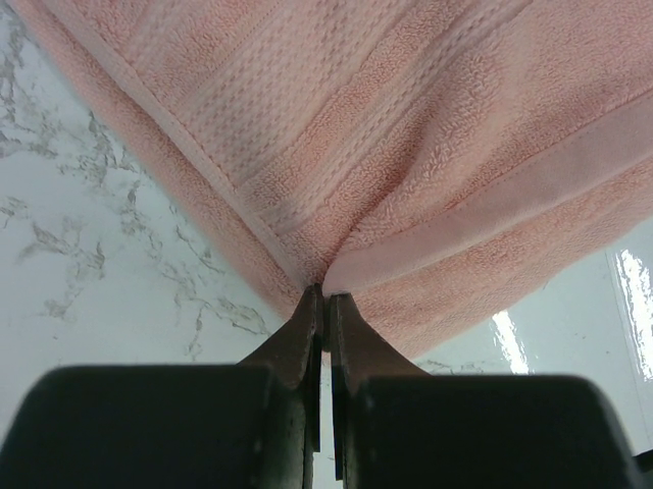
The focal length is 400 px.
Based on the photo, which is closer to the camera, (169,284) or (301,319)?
(301,319)

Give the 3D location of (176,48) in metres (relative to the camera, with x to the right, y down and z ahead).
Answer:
(-0.049, -0.062, 0.124)

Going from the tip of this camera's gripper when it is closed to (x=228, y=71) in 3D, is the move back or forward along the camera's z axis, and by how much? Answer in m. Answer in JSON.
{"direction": "back", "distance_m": 0.023}

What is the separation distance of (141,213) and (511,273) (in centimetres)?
14.3

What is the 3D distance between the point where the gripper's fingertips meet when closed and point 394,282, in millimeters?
26

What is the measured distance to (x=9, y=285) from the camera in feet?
0.49

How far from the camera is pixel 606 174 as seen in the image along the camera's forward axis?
0.14m

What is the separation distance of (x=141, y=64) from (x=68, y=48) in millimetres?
21

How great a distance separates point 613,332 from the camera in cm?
17.8

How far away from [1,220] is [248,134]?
0.10 metres

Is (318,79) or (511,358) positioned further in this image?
(511,358)

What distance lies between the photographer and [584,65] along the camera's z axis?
0.13 meters

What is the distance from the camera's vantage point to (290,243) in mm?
146

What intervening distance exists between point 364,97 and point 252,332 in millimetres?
101

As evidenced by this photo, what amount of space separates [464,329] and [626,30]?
121mm

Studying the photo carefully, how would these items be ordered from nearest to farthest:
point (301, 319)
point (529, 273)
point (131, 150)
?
point (301, 319), point (131, 150), point (529, 273)

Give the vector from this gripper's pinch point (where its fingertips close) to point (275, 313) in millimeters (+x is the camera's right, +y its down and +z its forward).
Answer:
(-21, 8, 12)

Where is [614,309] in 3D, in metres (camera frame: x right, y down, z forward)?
(0.124, 0.028, 0.173)

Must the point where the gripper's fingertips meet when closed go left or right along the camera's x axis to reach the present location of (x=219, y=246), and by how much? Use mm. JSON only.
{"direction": "left", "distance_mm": 40}

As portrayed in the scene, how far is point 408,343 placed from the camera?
0.17m

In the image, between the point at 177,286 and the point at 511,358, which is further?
the point at 511,358

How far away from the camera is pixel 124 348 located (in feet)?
0.54

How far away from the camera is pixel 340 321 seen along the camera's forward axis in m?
0.11

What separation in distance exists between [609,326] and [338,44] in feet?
0.54

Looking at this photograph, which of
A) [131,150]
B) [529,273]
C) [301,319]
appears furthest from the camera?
[529,273]

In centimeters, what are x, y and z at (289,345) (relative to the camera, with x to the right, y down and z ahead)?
(-1.0, 2.3, 9.1)

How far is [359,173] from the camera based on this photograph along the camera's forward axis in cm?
14.0
